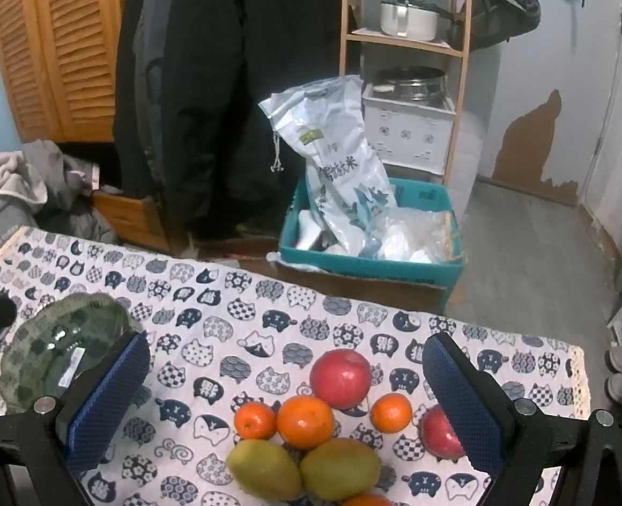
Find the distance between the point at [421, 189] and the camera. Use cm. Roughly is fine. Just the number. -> 75
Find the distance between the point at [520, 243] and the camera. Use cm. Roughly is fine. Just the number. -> 118
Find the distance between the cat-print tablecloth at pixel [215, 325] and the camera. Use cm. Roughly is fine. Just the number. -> 43
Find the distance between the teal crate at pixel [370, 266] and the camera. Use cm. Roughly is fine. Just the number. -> 59
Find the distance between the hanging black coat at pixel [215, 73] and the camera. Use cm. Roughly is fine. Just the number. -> 55
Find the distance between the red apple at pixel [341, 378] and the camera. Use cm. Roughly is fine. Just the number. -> 34
